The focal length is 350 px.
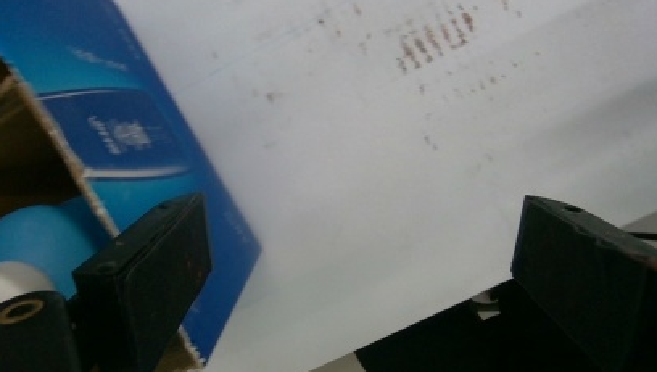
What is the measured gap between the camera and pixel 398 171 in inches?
13.58

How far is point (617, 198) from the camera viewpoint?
349mm

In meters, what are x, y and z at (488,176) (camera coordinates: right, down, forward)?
(0.160, -0.010, 0.348)

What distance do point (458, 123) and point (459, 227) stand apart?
0.10 metres

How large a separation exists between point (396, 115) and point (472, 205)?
11.9 cm

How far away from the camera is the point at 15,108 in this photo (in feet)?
0.52

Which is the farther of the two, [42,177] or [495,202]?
[495,202]

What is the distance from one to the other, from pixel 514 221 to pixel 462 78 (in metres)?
0.15

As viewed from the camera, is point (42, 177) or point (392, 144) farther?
point (392, 144)

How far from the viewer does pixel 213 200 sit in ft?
0.95

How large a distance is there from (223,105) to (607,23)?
37.2 cm

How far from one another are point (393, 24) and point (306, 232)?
21.3 cm

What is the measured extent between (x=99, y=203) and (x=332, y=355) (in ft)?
0.99

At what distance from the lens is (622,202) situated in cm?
34.9

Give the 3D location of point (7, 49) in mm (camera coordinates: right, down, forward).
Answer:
(-132, -56, 141)

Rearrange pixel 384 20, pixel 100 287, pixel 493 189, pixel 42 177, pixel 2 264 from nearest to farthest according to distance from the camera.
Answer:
1. pixel 100 287
2. pixel 2 264
3. pixel 42 177
4. pixel 384 20
5. pixel 493 189

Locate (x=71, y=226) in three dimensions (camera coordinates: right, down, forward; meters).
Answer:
(-0.121, 0.019, 0.162)

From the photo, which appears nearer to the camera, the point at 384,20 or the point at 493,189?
the point at 384,20

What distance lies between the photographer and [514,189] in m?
0.35

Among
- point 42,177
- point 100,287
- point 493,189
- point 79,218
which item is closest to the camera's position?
point 100,287

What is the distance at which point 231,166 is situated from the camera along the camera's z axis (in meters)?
0.34

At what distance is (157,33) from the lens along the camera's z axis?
31.6cm

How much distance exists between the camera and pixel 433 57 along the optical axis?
32.5 centimetres
